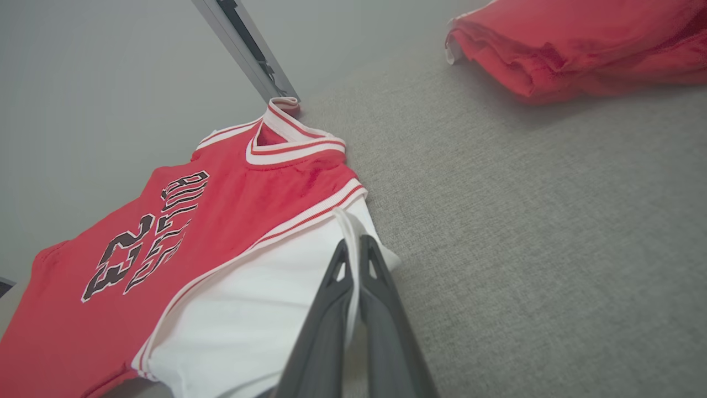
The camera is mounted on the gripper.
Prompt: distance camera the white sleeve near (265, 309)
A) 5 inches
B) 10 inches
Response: A)

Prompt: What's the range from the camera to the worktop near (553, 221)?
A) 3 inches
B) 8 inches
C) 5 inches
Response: C)

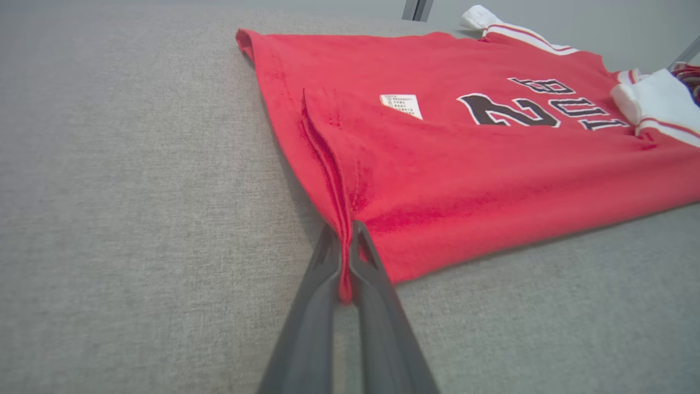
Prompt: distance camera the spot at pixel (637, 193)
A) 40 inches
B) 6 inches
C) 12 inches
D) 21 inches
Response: B)

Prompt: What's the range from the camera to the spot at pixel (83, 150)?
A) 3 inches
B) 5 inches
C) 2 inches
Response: B)

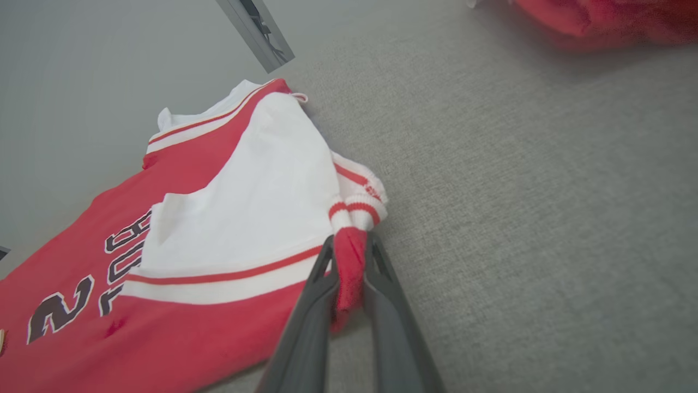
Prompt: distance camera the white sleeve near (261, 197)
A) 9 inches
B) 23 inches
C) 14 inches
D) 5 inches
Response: D)

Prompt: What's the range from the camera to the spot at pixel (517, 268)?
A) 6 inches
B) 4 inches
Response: B)

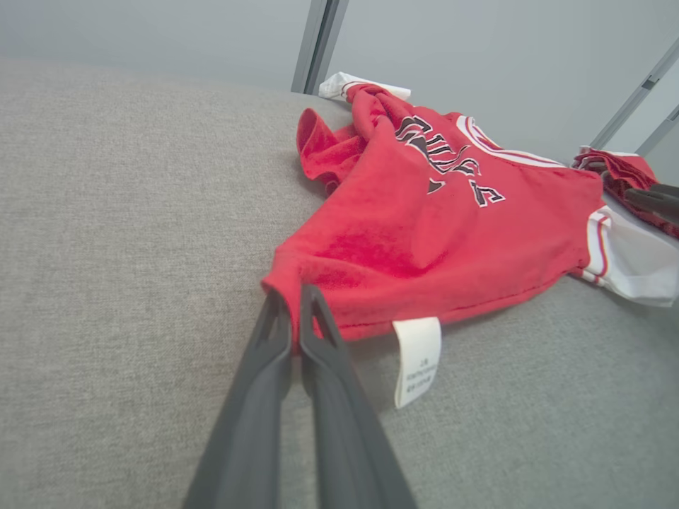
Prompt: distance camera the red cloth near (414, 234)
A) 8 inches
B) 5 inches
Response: A)

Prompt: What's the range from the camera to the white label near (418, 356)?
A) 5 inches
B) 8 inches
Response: A)

